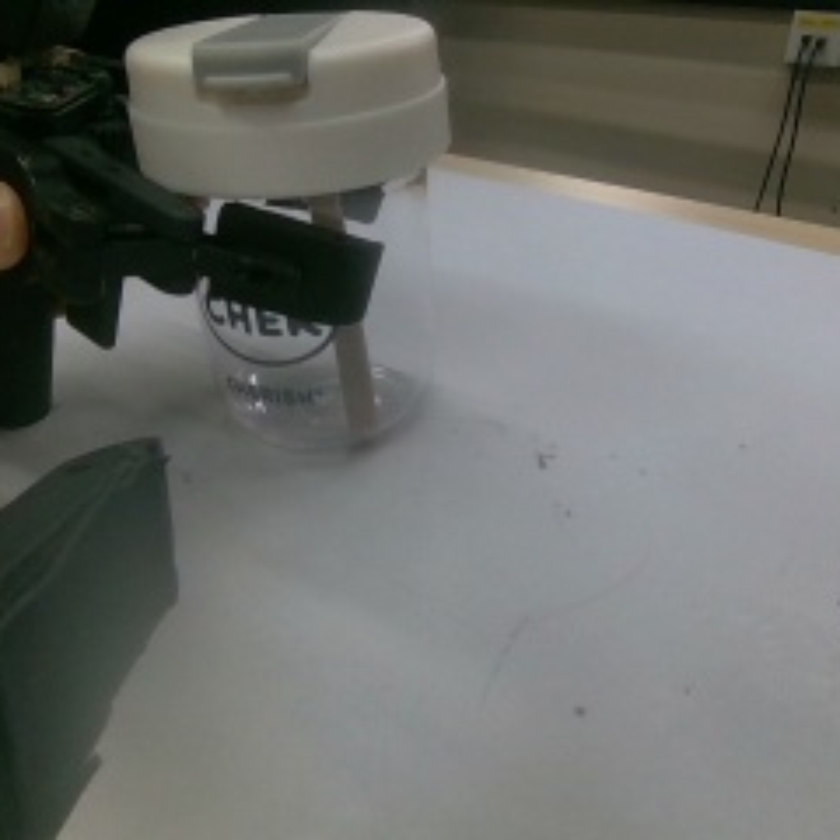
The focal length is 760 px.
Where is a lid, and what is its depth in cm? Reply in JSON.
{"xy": [288, 103], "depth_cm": 16.6}
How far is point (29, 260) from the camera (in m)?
0.171
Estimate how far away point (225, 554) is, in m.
0.202
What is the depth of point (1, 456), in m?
0.240
